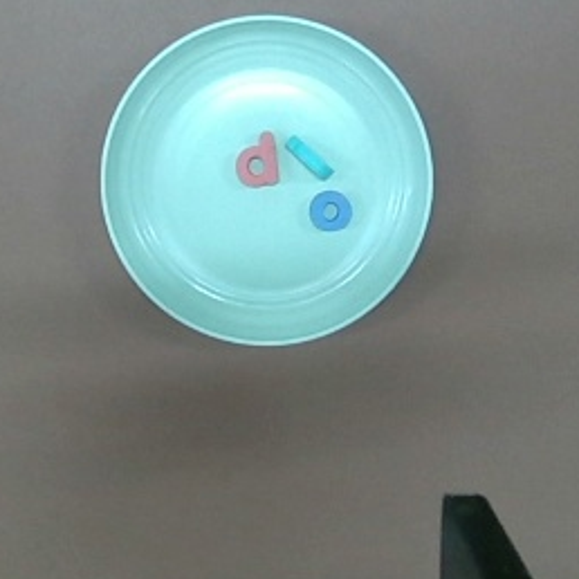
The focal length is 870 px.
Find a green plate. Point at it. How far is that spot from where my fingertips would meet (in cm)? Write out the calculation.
Where the fingertips would meet: at (188, 513), depth ~ 16.4 cm
Green plate: at (263, 241), depth ~ 54.0 cm
Ahead = object depth - fingertip depth = 54.0 - 16.4 = 37.6 cm
Right of the fingertips ~ 2.3 cm
Down from the fingertips ~ -2.7 cm
Straight-line distance = sqrt(ahead**2 + right**2 + down**2) = sqrt(37.6**2 + 2.3**2 + (-2.7)**2) = 37.8 cm
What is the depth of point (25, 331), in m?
0.553
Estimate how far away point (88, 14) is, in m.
0.533
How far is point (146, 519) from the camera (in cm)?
56.5
